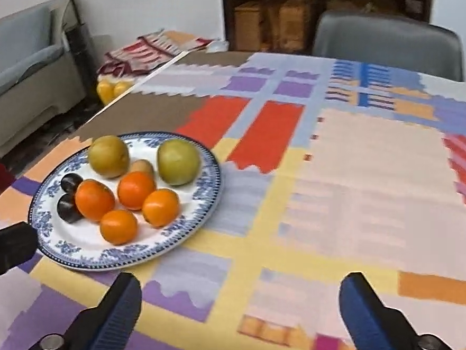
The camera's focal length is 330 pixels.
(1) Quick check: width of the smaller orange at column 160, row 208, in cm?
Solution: 3.7
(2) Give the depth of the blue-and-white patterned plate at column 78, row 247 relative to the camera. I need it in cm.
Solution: 27.2
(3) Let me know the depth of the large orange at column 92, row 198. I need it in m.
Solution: 0.286
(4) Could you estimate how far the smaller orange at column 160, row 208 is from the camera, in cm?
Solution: 28.6
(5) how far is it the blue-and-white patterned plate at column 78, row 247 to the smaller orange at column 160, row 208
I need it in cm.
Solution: 8.8
